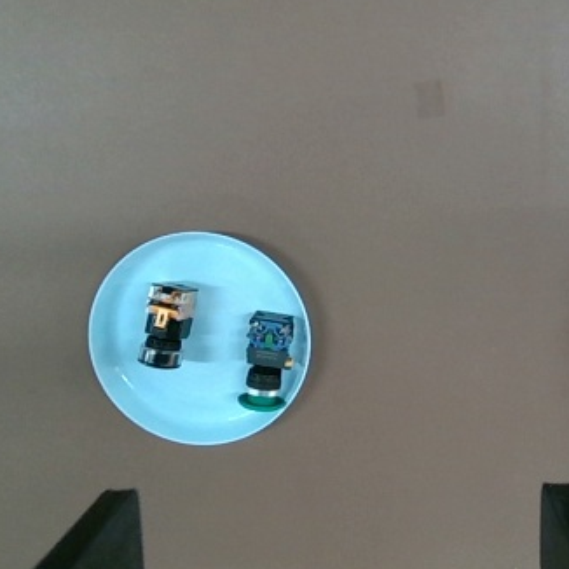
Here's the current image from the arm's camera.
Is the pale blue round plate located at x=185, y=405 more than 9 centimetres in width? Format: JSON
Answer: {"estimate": true}
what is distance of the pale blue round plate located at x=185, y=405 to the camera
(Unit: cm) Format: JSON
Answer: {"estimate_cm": 58.9}
